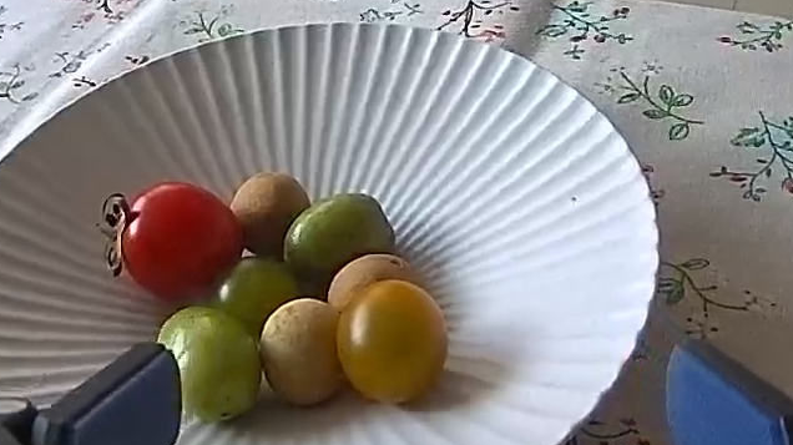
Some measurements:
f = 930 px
If the hand sits mid-frame, which side of it, right or left, has more room to spare because of the plate @ [516, 197]?
left
If the plate @ [516, 197] gets towed away from the middle of the image, which side goes last, right or left?
left
